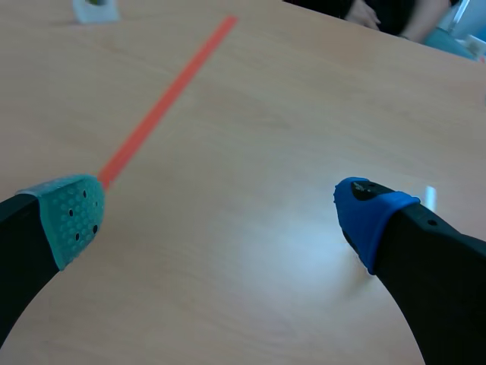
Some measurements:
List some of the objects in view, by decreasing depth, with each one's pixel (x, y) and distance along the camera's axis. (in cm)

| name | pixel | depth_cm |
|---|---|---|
| white marker | [430, 202] | 36.9 |
| red tape strip | [114, 167] | 35.3 |

